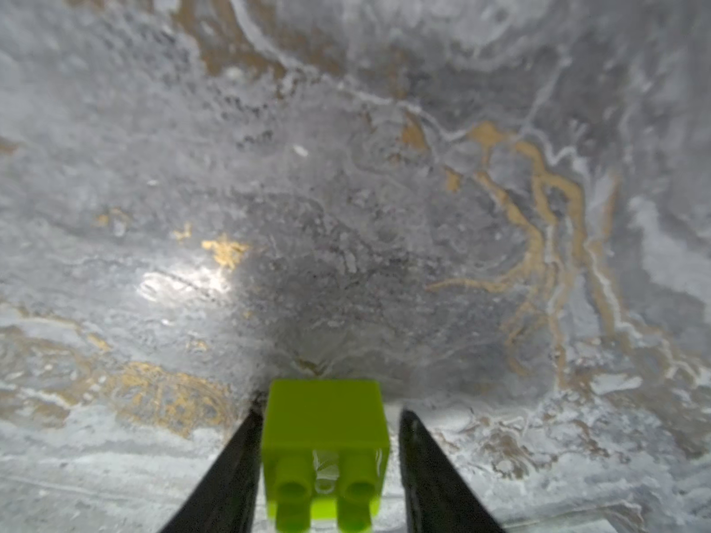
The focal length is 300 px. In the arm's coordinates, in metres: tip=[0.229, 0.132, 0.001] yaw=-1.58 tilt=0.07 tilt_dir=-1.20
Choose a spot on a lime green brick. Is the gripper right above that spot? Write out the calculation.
Lime green brick: pixel (326, 445)
Where the gripper would land: (335, 431)
Error right in the picture ≈ -0.003 m
Error up in the picture ≈ 0.021 m (as if seen from straight overhead; perspective puts the point's pixel below the landing spot)
Picture right, in the arm's axes = (cos(yaw), sin(yaw)) = (cos(-1.58), sin(-1.58)) = (-0.009, -1.000)
Picture up, in the arm's axes = (-sin(yaw), cos(yaw)) = (1.000, -0.009)
Move = error right · picture right + error up · picture up = -0.003 · (-0.009, -1.000) + 0.021 · (1.000, -0.009) = (0.021, 0.003) m
Target = tip + move = (0.229, 0.132) + (0.021, 0.003) = (0.250, 0.135) m
Length of the move = √(0.021² + 0.003²) = 0.021 m
Lined up (within 0.02 m)? 0.021 ≥ 0.02, so no
